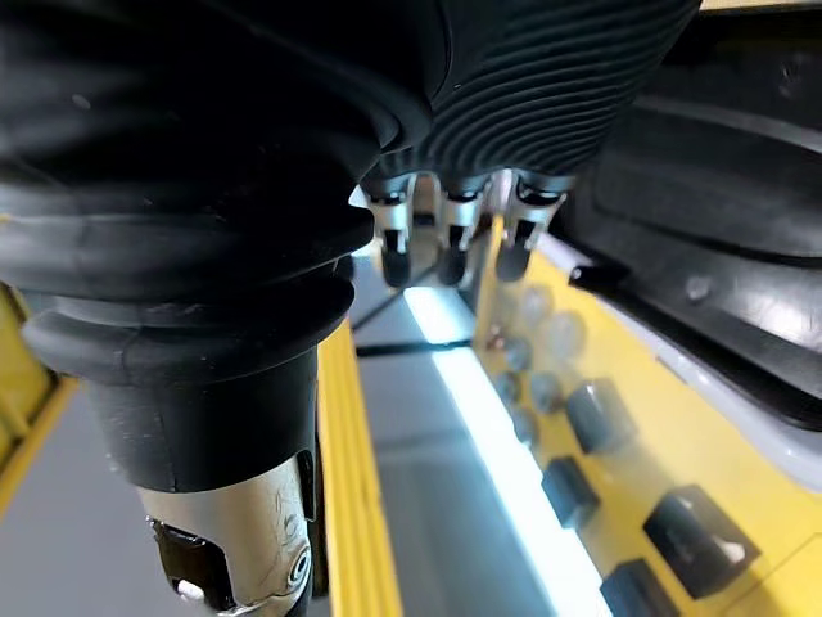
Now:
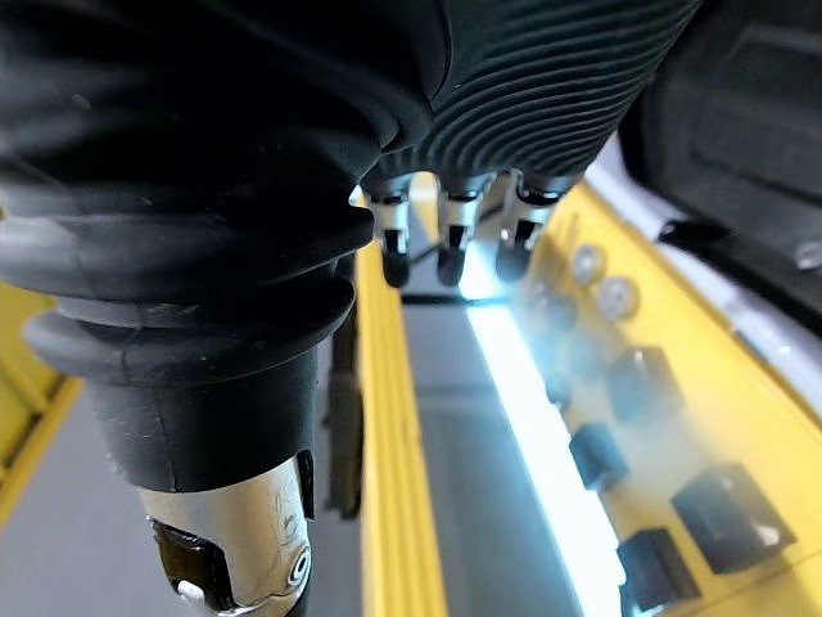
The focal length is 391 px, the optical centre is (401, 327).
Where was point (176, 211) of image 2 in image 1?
on the gripper
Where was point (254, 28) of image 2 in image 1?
on the gripper
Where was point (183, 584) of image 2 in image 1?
on the gripper
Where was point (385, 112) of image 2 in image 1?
on the gripper
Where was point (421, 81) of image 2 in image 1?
on the gripper
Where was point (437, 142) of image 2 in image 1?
on the gripper
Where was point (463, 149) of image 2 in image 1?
on the gripper
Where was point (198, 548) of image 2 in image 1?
on the gripper
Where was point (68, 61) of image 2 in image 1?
on the gripper
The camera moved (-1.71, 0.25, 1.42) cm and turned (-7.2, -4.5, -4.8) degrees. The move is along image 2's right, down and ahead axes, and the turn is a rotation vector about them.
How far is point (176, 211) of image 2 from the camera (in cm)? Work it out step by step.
Same point in image 1: it moves with the camera, so can't triangulate
Depth by eye ≈ 5.0 cm
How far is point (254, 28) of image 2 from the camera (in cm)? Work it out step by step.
Same point in image 1: it moves with the camera, so can't triangulate
Depth by eye ≈ 4.3 cm
